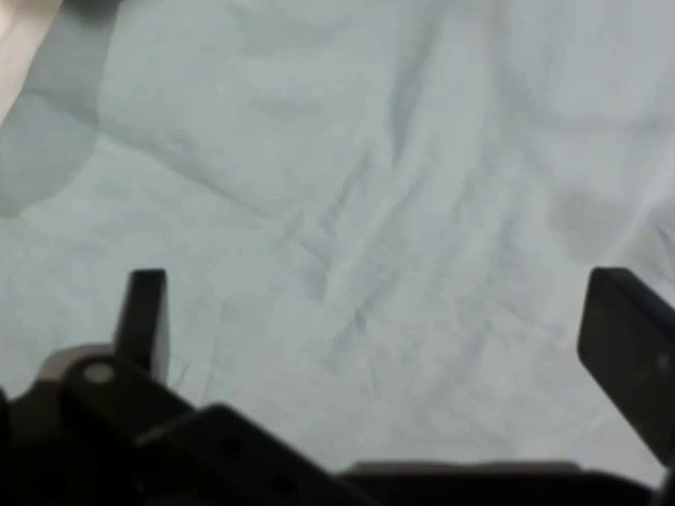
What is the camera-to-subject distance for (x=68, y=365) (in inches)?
4.46

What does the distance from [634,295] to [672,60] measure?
0.277 metres

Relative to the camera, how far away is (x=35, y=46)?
35.0 cm

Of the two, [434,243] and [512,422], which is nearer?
[434,243]

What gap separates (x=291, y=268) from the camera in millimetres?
465

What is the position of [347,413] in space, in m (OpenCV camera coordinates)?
(0.005, 0.109, 0.535)

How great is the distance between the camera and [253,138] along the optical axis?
40.8cm

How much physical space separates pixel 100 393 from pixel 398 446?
0.466 meters

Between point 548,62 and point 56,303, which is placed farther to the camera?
point 56,303

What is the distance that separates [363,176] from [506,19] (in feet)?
0.357

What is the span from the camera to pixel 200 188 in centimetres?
42.7

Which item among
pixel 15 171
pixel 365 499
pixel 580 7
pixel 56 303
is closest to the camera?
pixel 365 499

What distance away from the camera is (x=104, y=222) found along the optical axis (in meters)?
0.442

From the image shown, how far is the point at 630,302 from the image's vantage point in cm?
15.2

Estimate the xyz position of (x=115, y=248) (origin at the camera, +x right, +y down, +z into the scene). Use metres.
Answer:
(-0.135, -0.002, 0.453)

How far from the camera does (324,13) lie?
14.49 inches

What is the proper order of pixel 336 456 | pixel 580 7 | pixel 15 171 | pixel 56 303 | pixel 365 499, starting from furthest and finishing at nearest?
pixel 336 456 > pixel 56 303 > pixel 15 171 > pixel 580 7 > pixel 365 499

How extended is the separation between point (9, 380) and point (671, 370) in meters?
0.491

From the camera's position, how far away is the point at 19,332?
0.502 metres

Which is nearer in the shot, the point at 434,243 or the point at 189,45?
the point at 189,45

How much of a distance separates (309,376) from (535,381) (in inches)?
5.62

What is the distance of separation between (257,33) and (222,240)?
0.131 metres

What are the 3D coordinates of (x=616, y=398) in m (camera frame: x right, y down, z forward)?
(0.053, 0.028, 0.158)
